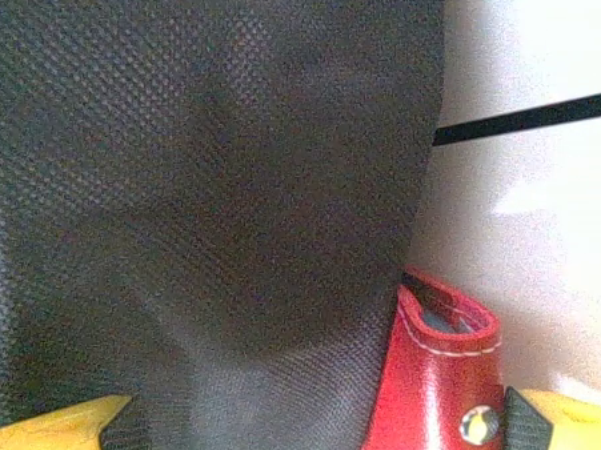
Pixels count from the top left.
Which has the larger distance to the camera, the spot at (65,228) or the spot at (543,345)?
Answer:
spot at (543,345)
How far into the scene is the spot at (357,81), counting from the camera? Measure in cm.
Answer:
9.5
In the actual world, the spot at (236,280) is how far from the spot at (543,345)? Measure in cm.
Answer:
6.4
